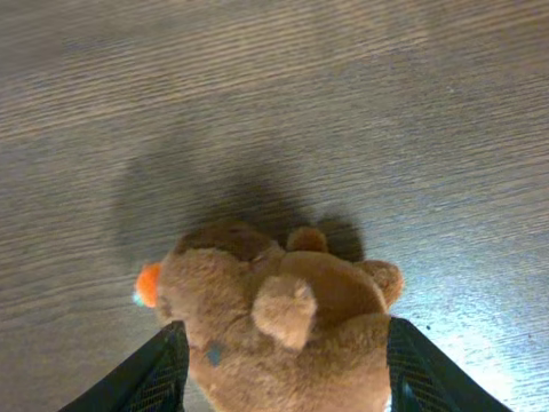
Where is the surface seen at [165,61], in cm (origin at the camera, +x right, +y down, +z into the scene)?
(-5.8, -7.7, 19.7)

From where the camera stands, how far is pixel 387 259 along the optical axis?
212 millimetres

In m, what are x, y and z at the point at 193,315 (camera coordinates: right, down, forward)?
(-0.031, 0.043, 0.145)

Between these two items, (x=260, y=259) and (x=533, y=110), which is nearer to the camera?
(x=260, y=259)

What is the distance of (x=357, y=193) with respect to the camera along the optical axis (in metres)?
0.207

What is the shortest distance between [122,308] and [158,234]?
0.049m

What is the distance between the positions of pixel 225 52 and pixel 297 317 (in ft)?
0.467

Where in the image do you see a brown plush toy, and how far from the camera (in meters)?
(260,291), 0.136 meters

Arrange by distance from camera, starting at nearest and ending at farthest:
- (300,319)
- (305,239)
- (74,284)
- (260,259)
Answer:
(300,319) < (260,259) < (305,239) < (74,284)

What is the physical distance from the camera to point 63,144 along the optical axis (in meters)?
0.202

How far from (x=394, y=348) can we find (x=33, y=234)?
0.203 m

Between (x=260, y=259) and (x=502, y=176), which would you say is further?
(x=502, y=176)

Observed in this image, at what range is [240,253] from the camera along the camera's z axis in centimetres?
15.5

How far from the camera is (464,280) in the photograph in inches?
8.42

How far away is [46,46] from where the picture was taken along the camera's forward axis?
0.639ft

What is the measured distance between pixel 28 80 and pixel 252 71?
0.120 metres

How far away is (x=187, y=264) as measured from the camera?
0.495 ft

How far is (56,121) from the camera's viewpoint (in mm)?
200
